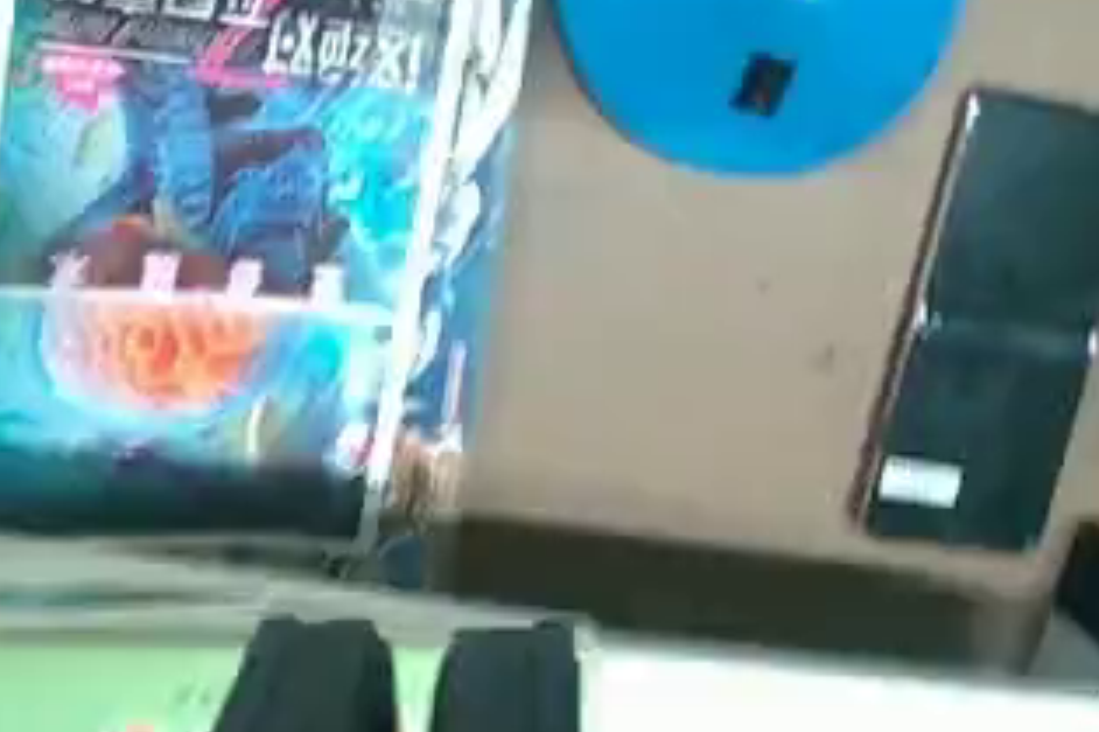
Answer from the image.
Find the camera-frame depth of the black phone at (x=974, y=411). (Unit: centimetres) 49.1 cm
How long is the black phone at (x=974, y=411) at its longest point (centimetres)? 16.5 cm
